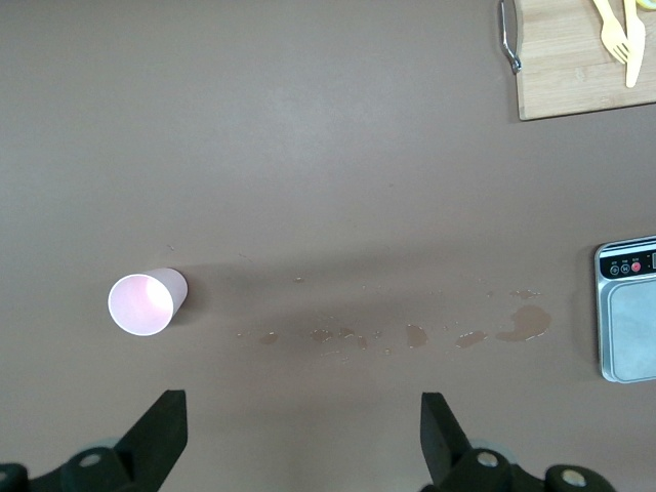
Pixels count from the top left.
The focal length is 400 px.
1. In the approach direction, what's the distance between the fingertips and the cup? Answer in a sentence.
Ignoring sideways offset, the cup is ahead of the fingertips along the gripper's pointing direction by 36.4 cm.
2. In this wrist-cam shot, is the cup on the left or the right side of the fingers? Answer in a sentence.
Aligning the TCP with the cup requires a shift to the left.
